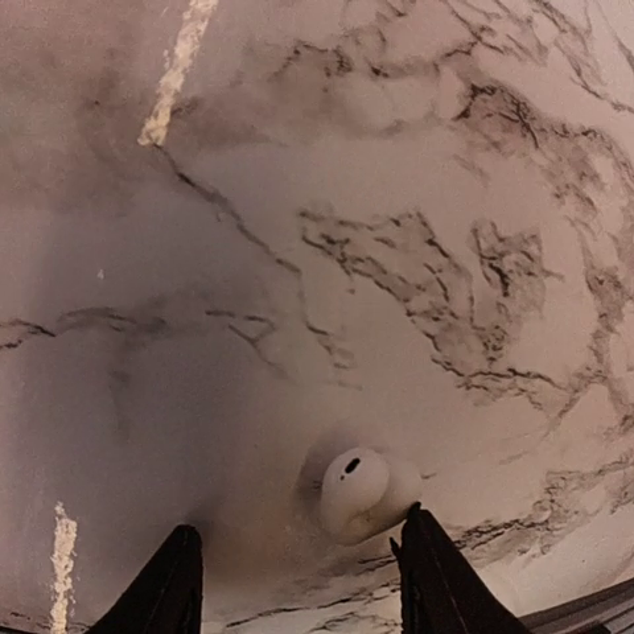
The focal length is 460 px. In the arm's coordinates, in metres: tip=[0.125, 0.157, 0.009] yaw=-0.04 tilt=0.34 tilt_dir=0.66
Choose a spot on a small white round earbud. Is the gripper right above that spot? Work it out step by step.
Small white round earbud: pixel (370, 489)
Going straight down, the gripper lands at: (283, 528)
Offset right in the image ~ 0.017 m
Offset up in the image ~ 0.014 m
Image right, in the arm's axes = (cos(yaw), sin(yaw)) = (cos(-0.04), sin(-0.04)) = (0.999, -0.040)
Image up, in the arm's axes = (-sin(yaw), cos(yaw)) = (0.040, 0.999)
Move = offset right * image right + offset up * image up = 0.017 * (0.999, -0.040) + 0.014 * (0.040, 0.999) = (0.018, 0.013) m
Goal = tip + move = (0.125, 0.157) + (0.018, 0.013) = (0.143, 0.170) m
Length of the move = sqrt(0.018**2 + 0.013**2) = 0.022 m
Lined up (within 0.02 m)? 0.022 >= 0.02, so no
